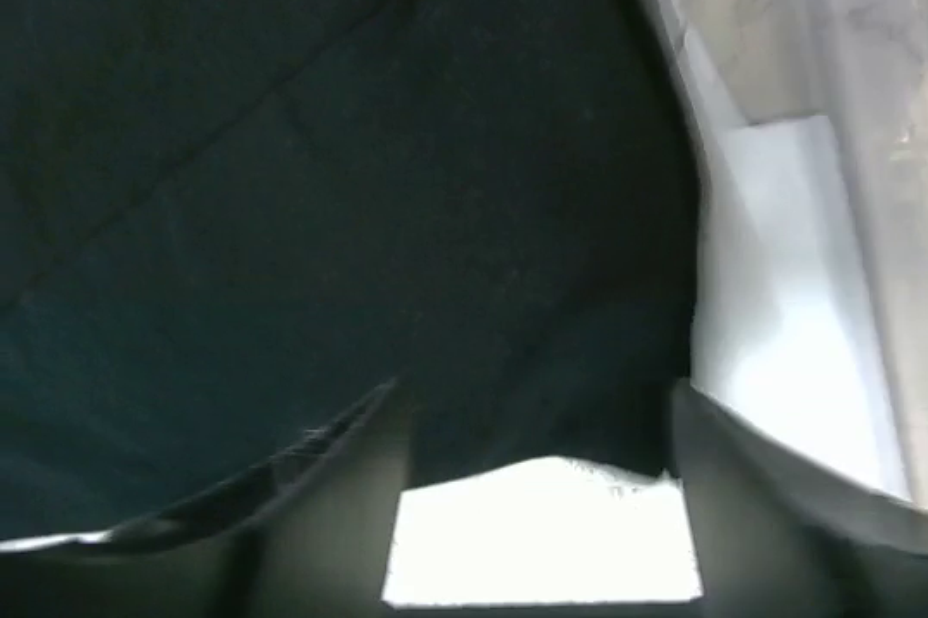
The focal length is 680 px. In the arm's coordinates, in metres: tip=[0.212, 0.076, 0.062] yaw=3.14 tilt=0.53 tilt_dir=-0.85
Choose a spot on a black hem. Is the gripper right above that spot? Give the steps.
Black hem: at (520, 406)
Going straight down, the gripper lands at: (606, 300)
Gap right in the picture: about -0.028 m
Gap up in the picture: about -0.044 m
Picture right, in the arm's axes = (cos(yaw), sin(yaw)) = (cos(3.14), sin(3.14)) = (-1.000, 0.002)
Picture up, in the arm's axes = (-sin(yaw), cos(yaw)) = (-0.002, -1.000)
Move = gap right * picture right + gap up * picture up = -0.028 * (-1.000, 0.002) + (-0.044) * (-0.002, -1.000) = (0.028, 0.044) m
New position = tip + move = (0.212, 0.076) + (0.028, 0.044) = (0.240, 0.120) m
Distance to move = sqrt(0.028^2 + 0.044^2) = 0.052 m
Lined up (within 0.02 m)? 0.052 >= 0.02, so no
